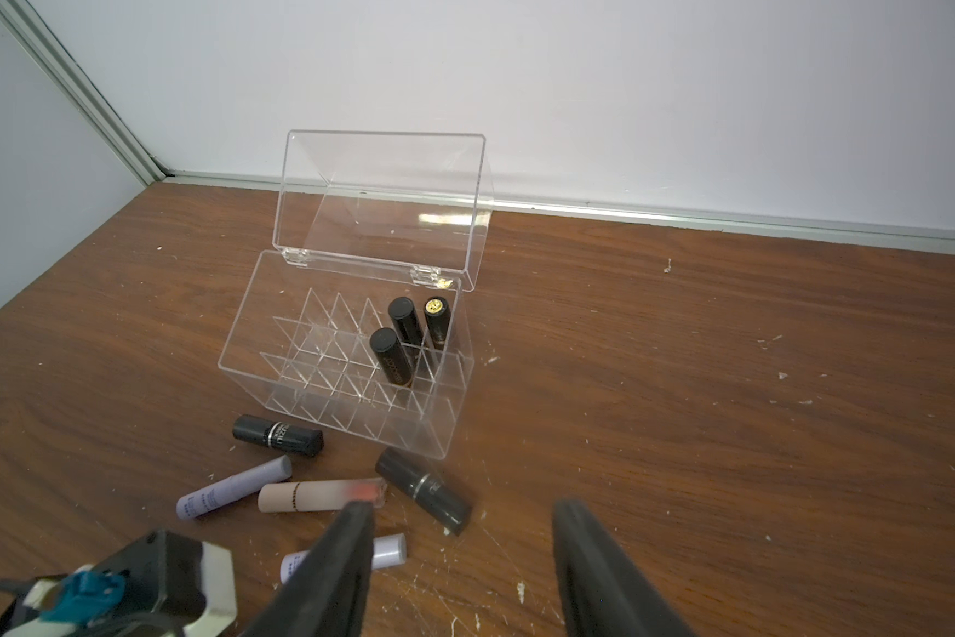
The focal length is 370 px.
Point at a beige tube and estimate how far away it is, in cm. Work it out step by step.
Position in the image: (295, 496)
Opposite edges: (259, 498), (384, 492)
Size in pixels = √((384 − 259)² + (498 − 492)²) = 125 px
Physical size ≈ 9.7 cm
Distance = focal length × physical size / size in pixels = 370 × 9.7 / 125 = 28.7 cm
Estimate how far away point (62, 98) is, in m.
0.54
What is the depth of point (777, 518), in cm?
24.1
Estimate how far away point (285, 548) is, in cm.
27.1
